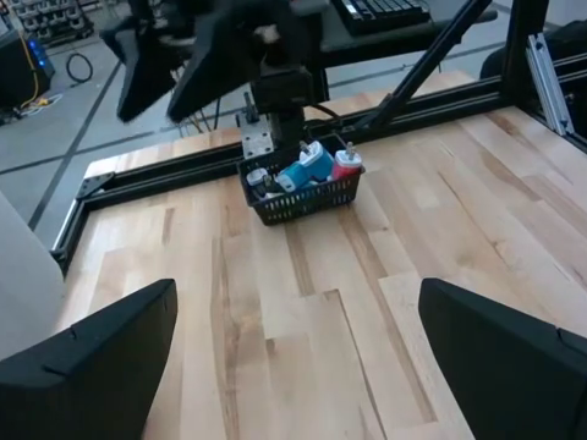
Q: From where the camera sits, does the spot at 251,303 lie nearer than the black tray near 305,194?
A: Yes.
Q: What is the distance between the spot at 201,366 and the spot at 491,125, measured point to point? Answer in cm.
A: 54.0 cm.
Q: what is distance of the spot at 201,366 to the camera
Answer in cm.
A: 39.2 cm.
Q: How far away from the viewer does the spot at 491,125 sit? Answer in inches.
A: 24.5 in.
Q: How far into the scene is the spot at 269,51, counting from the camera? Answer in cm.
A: 30.7 cm.
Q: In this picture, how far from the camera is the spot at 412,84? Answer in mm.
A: 604 mm.
